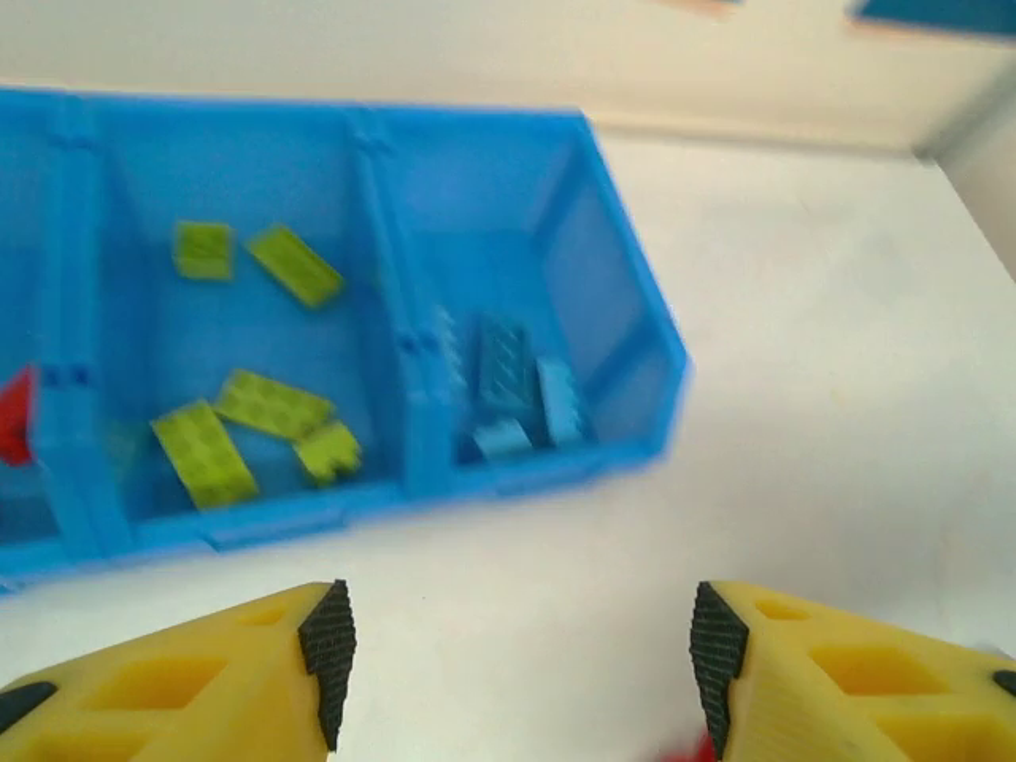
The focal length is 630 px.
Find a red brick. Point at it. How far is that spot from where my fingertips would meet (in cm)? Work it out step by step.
Where the fingertips would meet: at (519, 612), depth ≈ 9.4 cm
Red brick: at (15, 416), depth ≈ 31.7 cm
Ahead = object depth - fingertip depth = 31.7 - 9.4 = 22.3 cm
Right of the fingertips ≈ -25.5 cm
Down from the fingertips ≈ -1.6 cm
Total distance = sqrt(ahead^2 + right^2 + down^2) = sqrt(22.3^2 + (-25.5)^2 + (-1.6)^2) = 33.9 cm
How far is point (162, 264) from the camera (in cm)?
41.2
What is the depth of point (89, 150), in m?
0.315
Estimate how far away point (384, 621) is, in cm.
35.4
